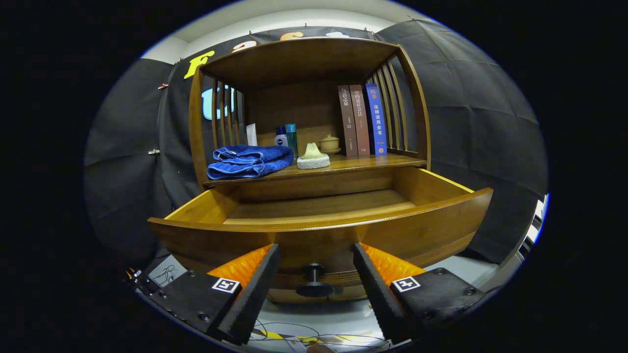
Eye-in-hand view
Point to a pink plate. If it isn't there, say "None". None
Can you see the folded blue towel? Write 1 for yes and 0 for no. 1
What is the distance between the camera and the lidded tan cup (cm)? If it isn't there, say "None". roughly 52.6 centimetres
